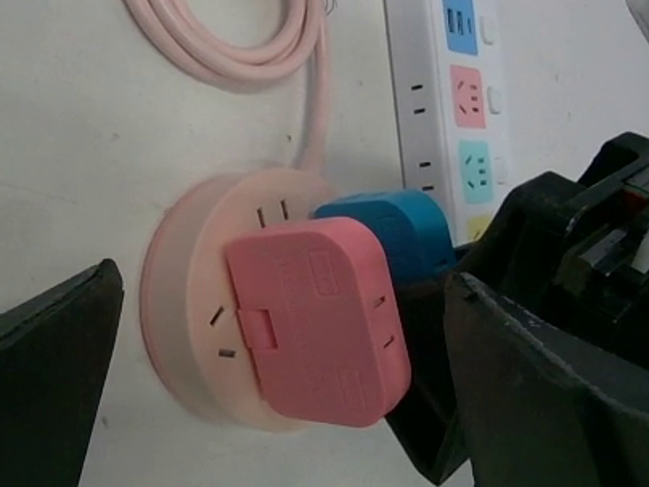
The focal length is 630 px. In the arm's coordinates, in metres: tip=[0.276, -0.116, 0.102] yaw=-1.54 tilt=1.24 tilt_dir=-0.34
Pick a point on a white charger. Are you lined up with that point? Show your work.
White charger: pixel (442, 20)
Going straight down, the gripper lands at: (91, 295)
Offset right in the image: about 0.169 m
Offset up in the image: about 0.153 m
Image right, in the arm's axes = (cos(yaw), sin(yaw)) = (cos(-1.54), sin(-1.54)) = (0.031, -1.000)
Image up, in the arm's axes = (-sin(yaw), cos(yaw)) = (1.000, 0.031)
Move = offset right * image right + offset up * image up = 0.169 * (0.031, -1.000) + 0.153 * (1.000, 0.031) = (0.158, -0.164) m
Target = tip + move = (0.276, -0.116) + (0.158, -0.164) = (0.434, -0.280) m
Length of the move = sqrt(0.158^2 + (-0.164)^2) = 0.228 m
Lined up (within 0.02 m)? 0.228 >= 0.02, so no
